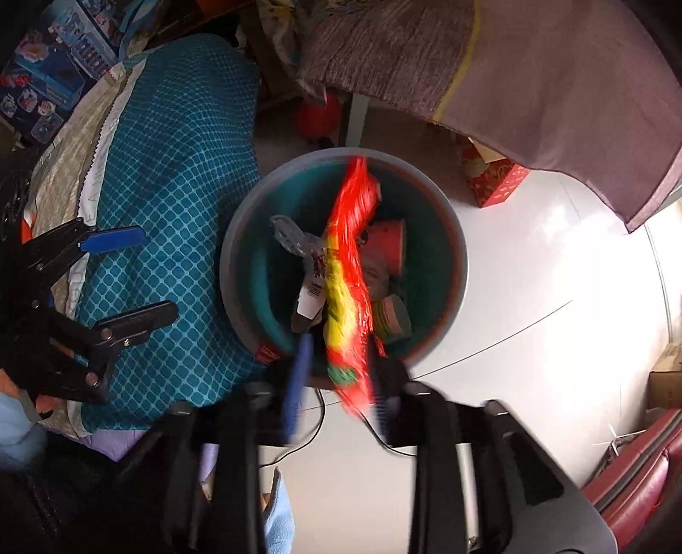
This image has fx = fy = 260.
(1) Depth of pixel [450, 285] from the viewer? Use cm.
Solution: 22.2 centimetres
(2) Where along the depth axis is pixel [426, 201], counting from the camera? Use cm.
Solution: 24.1 centimetres
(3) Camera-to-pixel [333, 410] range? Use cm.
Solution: 59.0 centimetres
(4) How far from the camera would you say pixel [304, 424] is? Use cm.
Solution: 58.6 centimetres
